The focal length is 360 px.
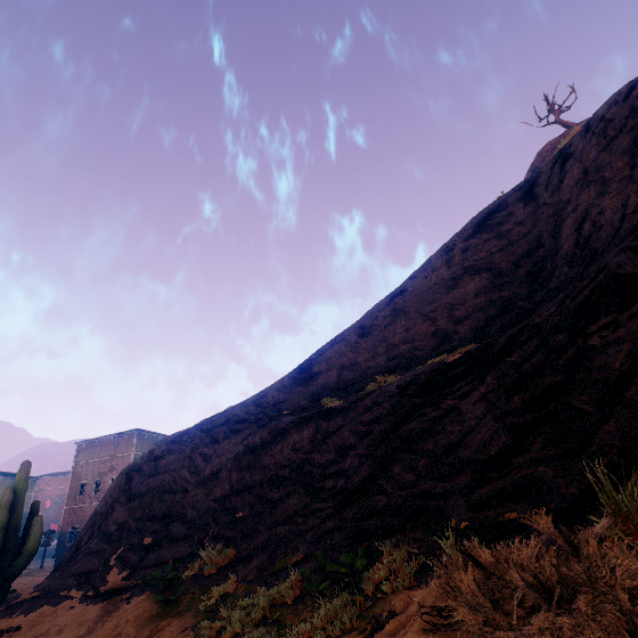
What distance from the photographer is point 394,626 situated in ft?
9.71

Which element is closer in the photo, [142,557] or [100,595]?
[100,595]

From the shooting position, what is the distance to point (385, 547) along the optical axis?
495 centimetres

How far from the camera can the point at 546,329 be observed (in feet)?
20.0

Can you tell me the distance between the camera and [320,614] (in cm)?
382

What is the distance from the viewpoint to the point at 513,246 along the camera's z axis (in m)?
12.4

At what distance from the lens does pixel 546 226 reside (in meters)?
11.3

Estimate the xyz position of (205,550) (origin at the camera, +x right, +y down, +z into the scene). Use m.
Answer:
(-2.41, 4.94, 7.50)

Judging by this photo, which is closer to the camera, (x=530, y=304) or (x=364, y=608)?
(x=364, y=608)

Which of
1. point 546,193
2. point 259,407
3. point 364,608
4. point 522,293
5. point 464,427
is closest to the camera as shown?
point 364,608

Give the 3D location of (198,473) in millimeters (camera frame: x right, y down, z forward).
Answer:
(-4088, 5283, 12083)

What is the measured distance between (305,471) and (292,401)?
4855 mm

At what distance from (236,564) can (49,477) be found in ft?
255

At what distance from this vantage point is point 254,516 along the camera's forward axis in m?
8.65

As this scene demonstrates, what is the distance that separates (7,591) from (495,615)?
566 inches

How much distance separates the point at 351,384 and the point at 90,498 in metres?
33.4

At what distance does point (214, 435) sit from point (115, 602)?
694cm

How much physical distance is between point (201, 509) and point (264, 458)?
2.25 m

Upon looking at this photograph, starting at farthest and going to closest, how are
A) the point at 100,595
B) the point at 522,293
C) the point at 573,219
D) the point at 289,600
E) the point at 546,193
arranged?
the point at 546,193 → the point at 522,293 → the point at 573,219 → the point at 100,595 → the point at 289,600

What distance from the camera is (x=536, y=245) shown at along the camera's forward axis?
11.5 meters

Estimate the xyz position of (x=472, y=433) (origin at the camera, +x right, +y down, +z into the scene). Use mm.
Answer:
(2413, 1830, 5766)

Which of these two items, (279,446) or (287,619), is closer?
(287,619)

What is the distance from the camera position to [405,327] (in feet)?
46.1
